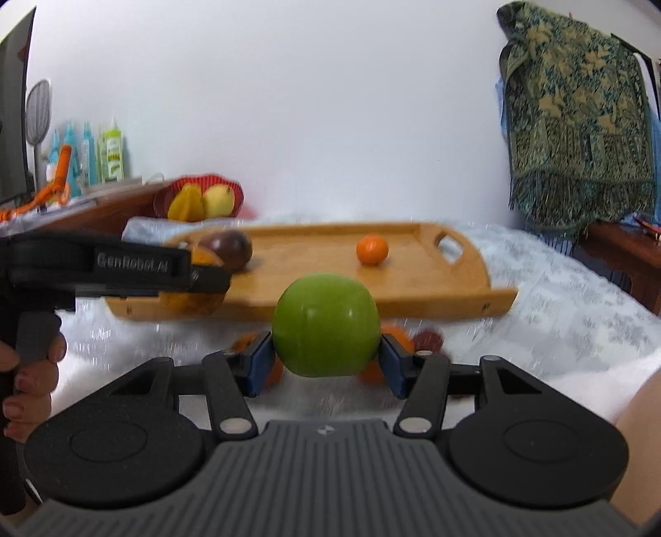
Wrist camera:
A person facing toward the camera: which side of the dark red fruit @ (x=428, y=340) is the dark purple fruit @ (x=230, y=245) on for them, right or left?
Right
Ignoring the half of the frame that the part of the red bowl @ (x=166, y=194) is in, which half remains to look at, left or right?
Right
Which way, right or left in the image, would the dark purple fruit @ (x=230, y=245) be shoved if the dark red fruit @ (x=428, y=340) were pushed straight into it?
Left
